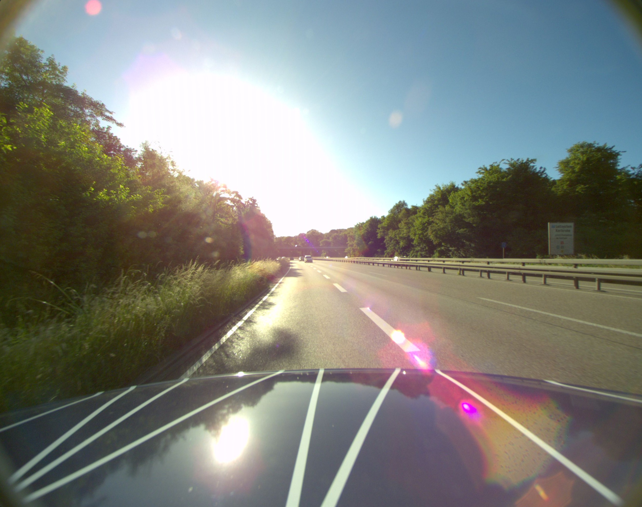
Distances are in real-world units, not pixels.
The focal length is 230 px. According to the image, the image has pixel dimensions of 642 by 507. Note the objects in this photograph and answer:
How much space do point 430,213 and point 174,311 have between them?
47385 millimetres

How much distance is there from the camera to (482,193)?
31013mm

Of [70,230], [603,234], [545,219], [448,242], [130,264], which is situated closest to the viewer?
[70,230]

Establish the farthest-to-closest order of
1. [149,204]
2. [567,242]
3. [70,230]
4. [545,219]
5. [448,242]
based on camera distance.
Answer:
[448,242], [545,219], [567,242], [149,204], [70,230]

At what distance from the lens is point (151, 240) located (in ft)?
30.9

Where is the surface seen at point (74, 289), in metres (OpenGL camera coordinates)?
(-7.09, -0.95, -6.45)

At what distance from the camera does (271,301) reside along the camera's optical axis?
8700 mm

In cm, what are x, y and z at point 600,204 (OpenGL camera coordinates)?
(3477, 646, -2818)

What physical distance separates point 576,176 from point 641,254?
560 inches

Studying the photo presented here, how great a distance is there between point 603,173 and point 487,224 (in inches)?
583

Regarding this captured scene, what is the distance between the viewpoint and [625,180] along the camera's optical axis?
83.0 ft

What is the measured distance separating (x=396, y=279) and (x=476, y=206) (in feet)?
82.8

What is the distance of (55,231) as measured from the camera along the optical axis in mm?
6123

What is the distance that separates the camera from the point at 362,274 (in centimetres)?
1931

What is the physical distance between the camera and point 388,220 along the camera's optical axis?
226 ft

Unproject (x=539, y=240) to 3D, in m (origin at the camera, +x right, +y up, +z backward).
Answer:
(24.22, 1.73, -25.14)

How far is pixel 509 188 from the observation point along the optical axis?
29.9 meters

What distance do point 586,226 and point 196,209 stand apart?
43233 millimetres

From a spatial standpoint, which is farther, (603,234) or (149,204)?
(603,234)

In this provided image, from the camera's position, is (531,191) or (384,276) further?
(531,191)

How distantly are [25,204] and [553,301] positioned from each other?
47.6 feet

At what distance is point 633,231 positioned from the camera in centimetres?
2317

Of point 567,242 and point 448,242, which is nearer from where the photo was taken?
point 567,242
